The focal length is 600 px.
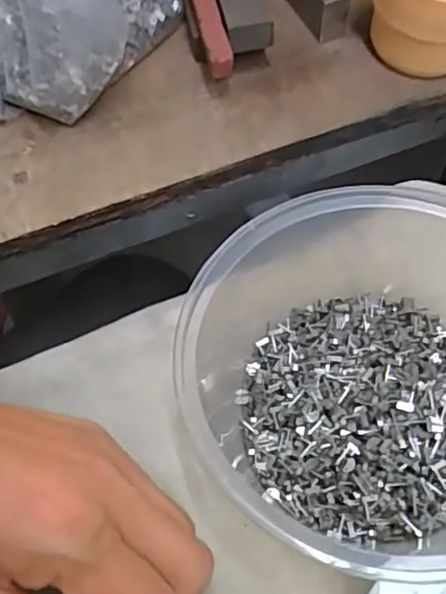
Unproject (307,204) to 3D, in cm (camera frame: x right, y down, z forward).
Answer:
(3.2, -3.5, 23.0)

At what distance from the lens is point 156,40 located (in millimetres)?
343

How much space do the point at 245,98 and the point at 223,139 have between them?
0.109 feet

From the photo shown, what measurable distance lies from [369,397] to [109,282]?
0.296 meters

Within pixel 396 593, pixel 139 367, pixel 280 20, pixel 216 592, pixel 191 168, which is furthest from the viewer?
pixel 280 20

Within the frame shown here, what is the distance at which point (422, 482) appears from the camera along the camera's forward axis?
22.4 cm

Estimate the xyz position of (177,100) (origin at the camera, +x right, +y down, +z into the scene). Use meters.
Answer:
(-0.024, -0.105, 0.328)

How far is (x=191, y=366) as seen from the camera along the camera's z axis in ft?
0.655

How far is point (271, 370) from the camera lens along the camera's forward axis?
25.5 cm

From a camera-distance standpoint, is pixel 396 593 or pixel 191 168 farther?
pixel 191 168

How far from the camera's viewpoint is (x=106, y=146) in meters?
0.312

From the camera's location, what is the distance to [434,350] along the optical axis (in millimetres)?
250

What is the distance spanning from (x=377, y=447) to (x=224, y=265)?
0.092m

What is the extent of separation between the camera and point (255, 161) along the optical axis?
1.007ft

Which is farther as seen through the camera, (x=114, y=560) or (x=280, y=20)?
(x=280, y=20)

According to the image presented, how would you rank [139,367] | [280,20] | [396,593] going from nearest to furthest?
[396,593]
[139,367]
[280,20]

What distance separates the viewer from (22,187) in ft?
0.986

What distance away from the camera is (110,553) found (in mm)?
166

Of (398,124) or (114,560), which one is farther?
(398,124)

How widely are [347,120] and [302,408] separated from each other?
6.24 inches

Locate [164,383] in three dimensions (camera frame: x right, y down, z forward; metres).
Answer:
(-0.026, 0.038, 0.262)

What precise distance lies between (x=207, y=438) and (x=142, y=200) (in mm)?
146
